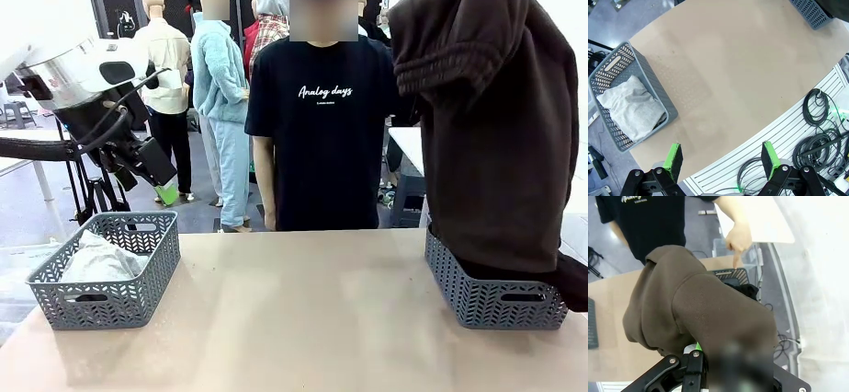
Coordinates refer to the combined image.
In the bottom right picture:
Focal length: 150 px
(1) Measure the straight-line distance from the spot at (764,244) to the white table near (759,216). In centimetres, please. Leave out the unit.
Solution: 110.9
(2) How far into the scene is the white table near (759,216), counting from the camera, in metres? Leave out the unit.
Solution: 1.016
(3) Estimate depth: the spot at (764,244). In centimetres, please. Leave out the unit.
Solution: 205.4
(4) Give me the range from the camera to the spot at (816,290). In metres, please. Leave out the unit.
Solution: 1.370
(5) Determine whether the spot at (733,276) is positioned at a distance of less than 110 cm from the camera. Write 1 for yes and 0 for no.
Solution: 1
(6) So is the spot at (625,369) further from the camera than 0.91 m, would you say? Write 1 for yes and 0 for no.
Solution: 0
